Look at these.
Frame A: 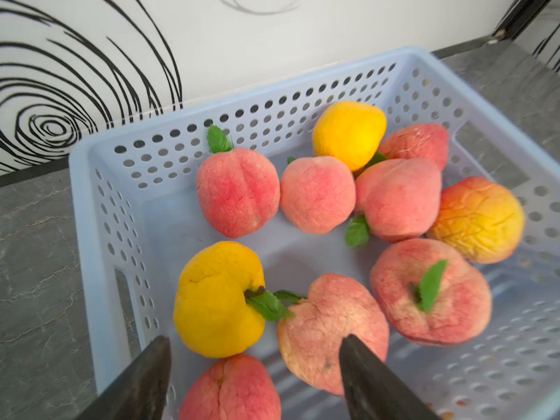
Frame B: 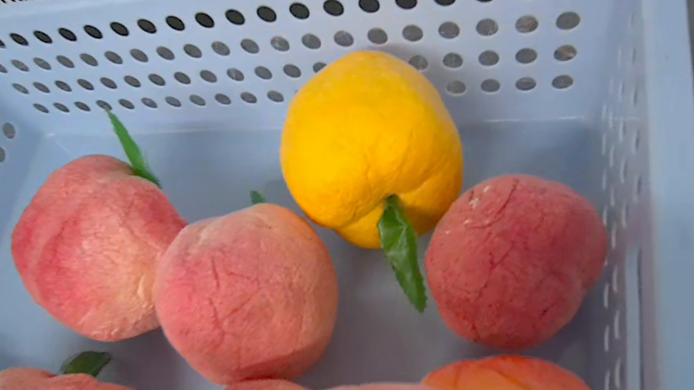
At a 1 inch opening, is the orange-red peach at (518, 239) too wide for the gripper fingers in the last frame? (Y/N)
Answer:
Y.
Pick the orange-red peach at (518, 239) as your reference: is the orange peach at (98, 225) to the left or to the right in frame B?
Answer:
Left.
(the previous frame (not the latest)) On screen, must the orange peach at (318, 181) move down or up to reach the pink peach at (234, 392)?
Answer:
Down.
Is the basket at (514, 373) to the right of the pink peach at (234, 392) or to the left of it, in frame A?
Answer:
Right.
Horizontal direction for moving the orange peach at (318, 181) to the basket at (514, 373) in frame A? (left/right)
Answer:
Right.
